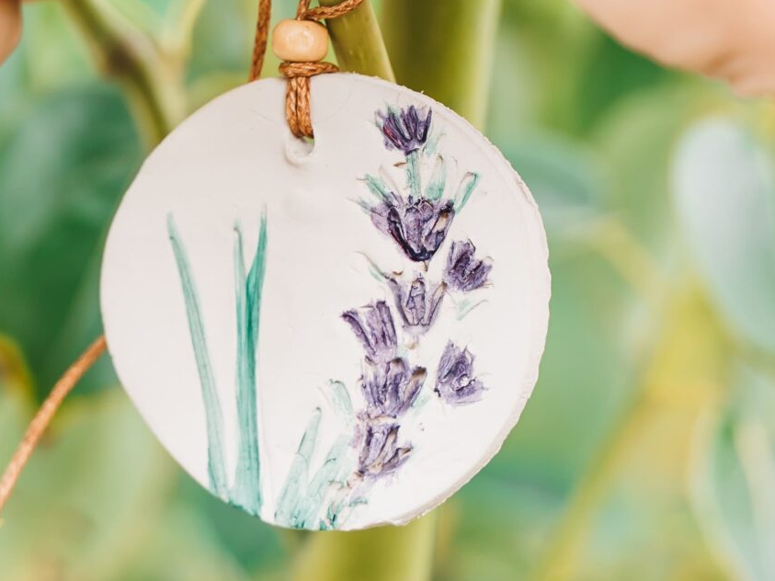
<question>Exceeds 2.8 cm in width: the white clay disc?</question>
<answer>yes</answer>
<question>Distance of the white clay disc from the lens?</question>
<answer>roughly 28.6 cm</answer>
